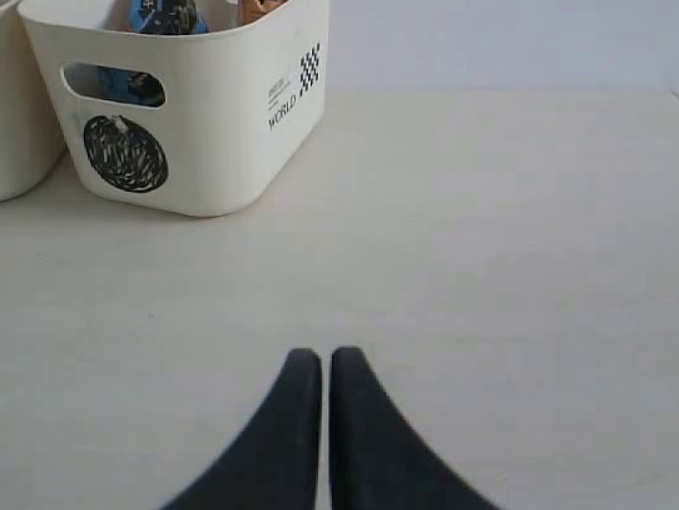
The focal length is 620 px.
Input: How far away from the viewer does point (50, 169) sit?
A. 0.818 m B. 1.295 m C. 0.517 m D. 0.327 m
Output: C
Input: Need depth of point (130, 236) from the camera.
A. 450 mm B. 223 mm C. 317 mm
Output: A
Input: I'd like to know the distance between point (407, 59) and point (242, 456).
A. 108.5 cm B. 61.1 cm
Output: B
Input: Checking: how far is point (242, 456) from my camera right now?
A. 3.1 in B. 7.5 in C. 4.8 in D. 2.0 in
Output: A
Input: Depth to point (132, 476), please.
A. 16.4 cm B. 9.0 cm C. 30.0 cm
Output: C
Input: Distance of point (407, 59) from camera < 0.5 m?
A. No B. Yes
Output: A
